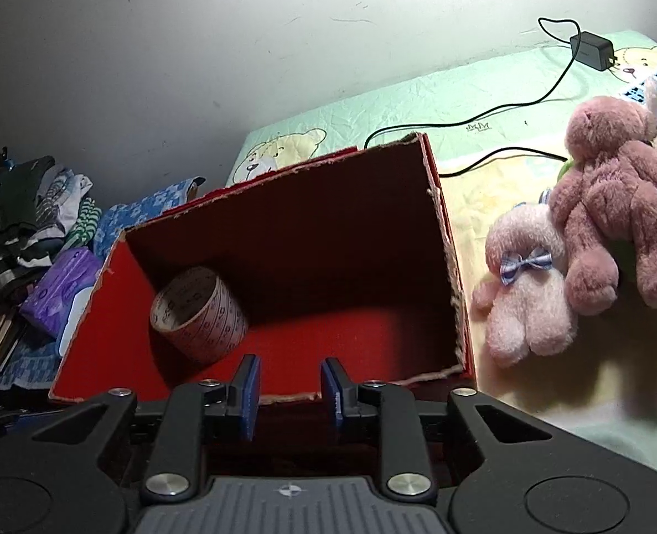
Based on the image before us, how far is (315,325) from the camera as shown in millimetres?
377

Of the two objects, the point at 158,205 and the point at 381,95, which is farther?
the point at 158,205

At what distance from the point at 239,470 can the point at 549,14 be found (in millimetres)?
748

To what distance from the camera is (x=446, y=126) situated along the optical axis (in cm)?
51.3

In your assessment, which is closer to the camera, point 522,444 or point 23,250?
point 522,444

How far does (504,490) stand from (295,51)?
0.690 m

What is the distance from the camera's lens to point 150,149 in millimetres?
773

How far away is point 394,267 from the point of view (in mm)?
382

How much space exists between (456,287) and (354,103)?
0.537 metres

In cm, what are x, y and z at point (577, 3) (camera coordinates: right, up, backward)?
(42.5, 43.0, -48.9)

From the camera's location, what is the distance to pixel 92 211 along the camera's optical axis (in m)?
0.764

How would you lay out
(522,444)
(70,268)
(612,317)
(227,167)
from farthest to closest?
(227,167)
(70,268)
(612,317)
(522,444)

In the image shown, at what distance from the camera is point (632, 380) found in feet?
0.761

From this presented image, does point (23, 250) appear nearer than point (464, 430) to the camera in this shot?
No

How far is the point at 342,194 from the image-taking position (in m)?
0.328

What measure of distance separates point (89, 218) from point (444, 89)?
2.304ft

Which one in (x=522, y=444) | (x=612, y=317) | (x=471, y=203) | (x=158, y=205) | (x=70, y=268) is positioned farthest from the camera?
(x=158, y=205)

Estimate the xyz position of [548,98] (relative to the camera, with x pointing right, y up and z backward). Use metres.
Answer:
(0.302, 0.225, -0.471)

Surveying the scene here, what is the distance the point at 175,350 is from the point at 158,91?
520mm

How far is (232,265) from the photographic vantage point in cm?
39.9

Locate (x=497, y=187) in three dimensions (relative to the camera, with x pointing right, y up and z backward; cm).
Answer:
(17.8, 8.2, -40.5)

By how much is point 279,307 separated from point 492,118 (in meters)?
0.363

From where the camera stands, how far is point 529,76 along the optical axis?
0.519m
